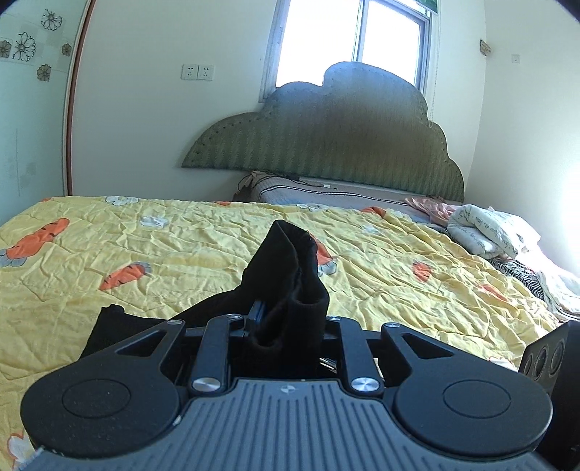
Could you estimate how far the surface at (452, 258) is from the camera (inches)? 25.8
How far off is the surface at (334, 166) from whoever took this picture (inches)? 60.4
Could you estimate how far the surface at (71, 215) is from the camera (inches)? 20.1
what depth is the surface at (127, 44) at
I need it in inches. 39.4
